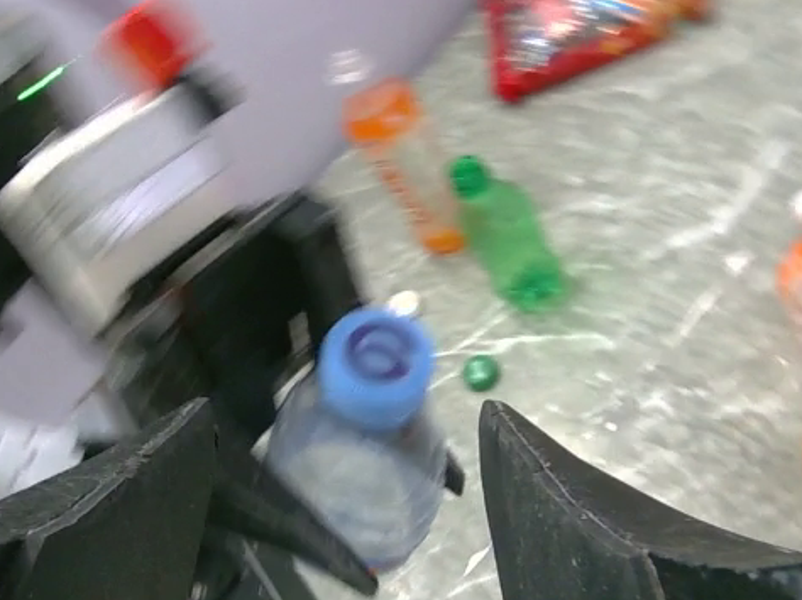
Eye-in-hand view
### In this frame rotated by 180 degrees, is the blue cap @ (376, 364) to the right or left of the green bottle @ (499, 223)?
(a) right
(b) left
(a) right

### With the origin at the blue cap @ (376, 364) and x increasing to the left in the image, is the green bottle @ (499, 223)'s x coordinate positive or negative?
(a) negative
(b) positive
(a) negative

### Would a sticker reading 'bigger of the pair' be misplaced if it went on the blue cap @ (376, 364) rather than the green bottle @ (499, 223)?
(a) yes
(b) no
(a) yes

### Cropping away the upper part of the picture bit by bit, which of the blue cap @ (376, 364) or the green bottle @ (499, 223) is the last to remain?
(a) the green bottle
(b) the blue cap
(b) the blue cap

